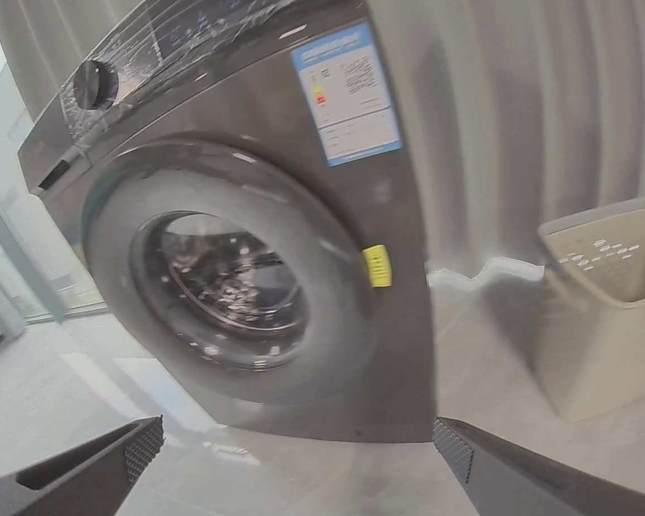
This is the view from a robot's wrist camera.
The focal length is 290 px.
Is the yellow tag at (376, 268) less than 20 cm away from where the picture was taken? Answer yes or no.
No.
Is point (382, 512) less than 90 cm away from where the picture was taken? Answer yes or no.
Yes.
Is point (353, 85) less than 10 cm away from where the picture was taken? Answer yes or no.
No.
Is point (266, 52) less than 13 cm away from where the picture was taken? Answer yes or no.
No.
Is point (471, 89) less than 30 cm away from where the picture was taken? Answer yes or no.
No.
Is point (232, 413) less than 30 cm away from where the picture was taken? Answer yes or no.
No.
